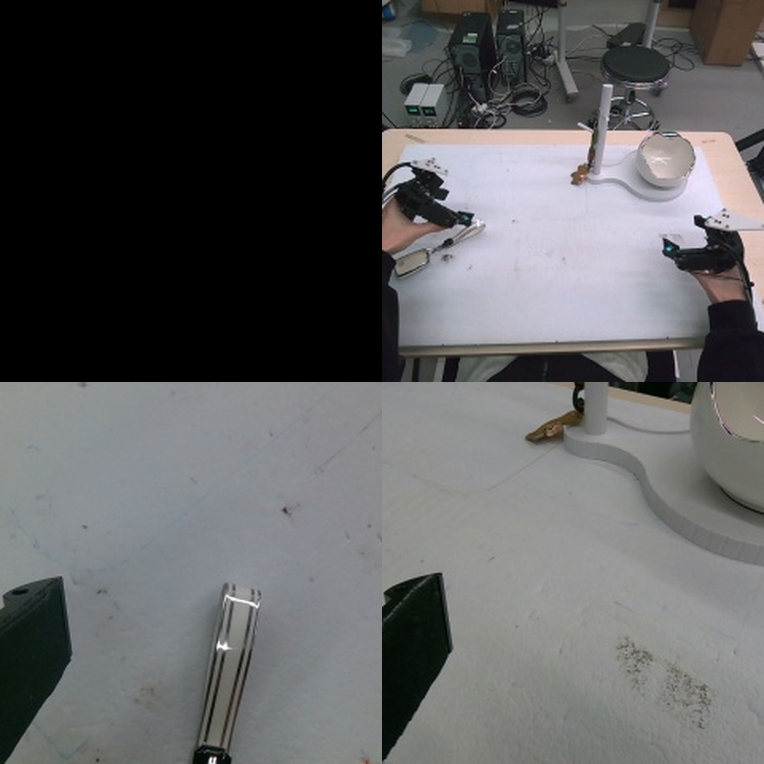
As the crow flies, the ribbed chrome clip seen at column 228, row 672 to the point at column 104, row 726 is 0.06 m.
Going straight from the point at column 334, row 554 to the point at column 344, row 621 covers 0.04 m.
From the camera's viewpoint, the closer of the point at column 334, row 554 and the point at column 104, row 726 is the point at column 104, row 726.
